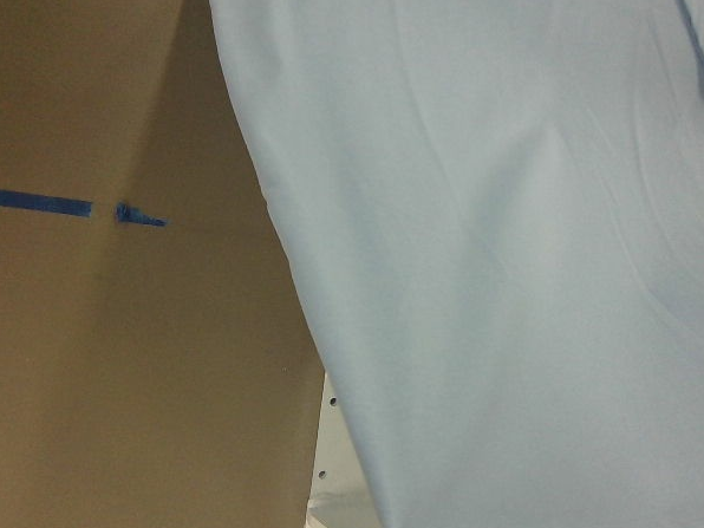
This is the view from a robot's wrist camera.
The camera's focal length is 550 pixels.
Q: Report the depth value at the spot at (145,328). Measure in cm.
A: 37.7 centimetres
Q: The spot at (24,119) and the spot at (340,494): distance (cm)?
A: 35.0 centimetres
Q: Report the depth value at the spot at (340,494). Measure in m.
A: 0.442 metres
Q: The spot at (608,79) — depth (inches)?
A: 17.1 inches
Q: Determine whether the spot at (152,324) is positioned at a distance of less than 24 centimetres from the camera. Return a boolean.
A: False
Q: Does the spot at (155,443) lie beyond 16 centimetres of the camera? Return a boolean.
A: True
